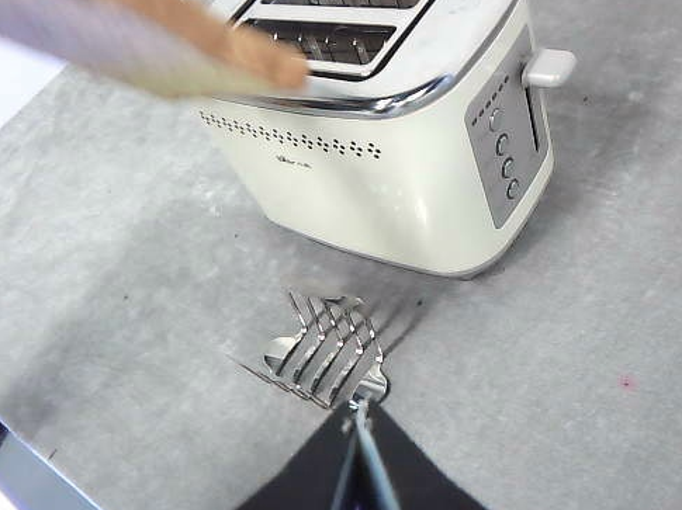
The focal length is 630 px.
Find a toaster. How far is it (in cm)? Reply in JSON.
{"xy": [408, 159], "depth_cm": 37.4}
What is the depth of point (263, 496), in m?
0.09
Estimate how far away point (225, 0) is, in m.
0.48
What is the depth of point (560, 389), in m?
0.41
